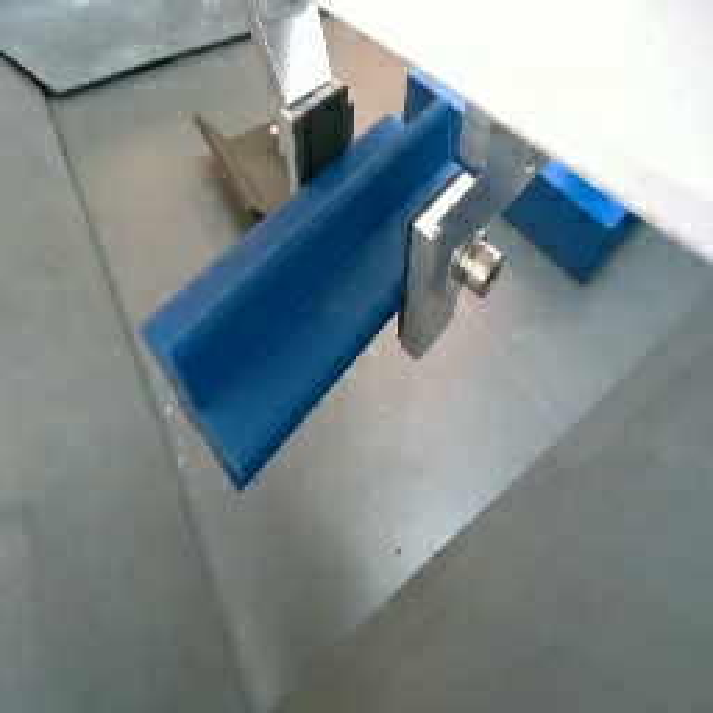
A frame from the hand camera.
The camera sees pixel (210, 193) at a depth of 42 cm.
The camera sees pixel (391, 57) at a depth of 55 cm.
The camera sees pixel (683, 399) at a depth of 28 cm.
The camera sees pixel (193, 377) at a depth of 10 cm.
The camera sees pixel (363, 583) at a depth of 27 cm.
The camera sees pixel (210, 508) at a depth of 28 cm.
